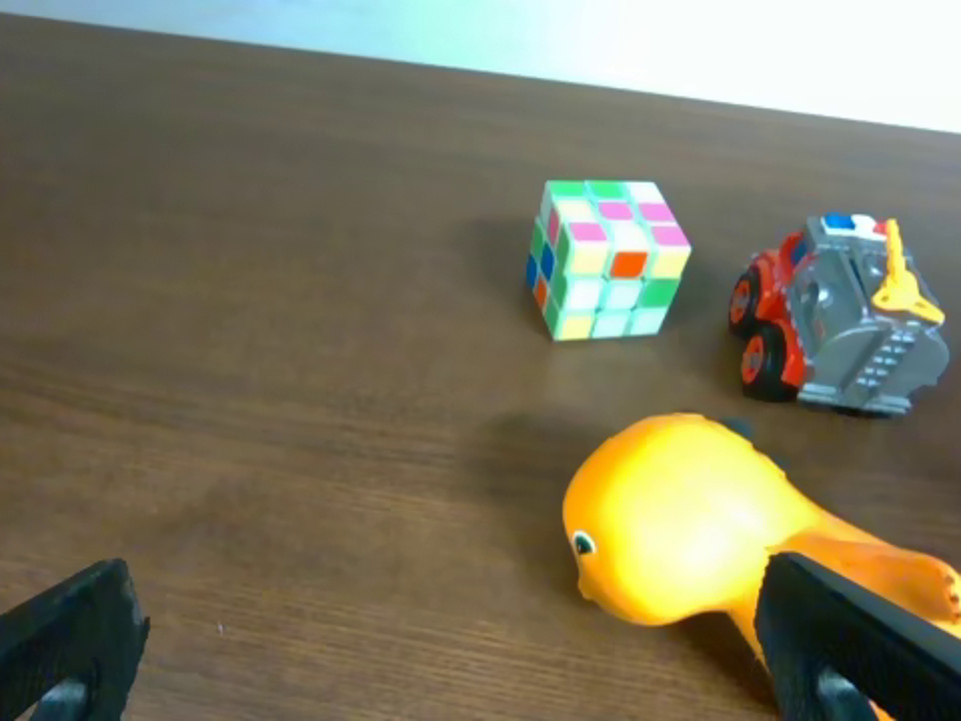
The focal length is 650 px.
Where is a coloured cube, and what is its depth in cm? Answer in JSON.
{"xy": [607, 243], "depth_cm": 28.7}
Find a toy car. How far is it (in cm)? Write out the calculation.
Location: (835, 311)
Edges: (729, 314), (941, 314)
Size in the image = 941 − 729 = 212 px
Physical size ≈ 9.3 cm
Distance from the camera = focal length × physical size ÷ size in the image = 650 × 9.3 ÷ 212 = 28.5 cm
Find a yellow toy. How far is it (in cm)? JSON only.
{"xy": [683, 509], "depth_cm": 19.2}
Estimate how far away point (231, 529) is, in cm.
23.8
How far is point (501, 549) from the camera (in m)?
0.24
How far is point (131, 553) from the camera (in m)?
0.23
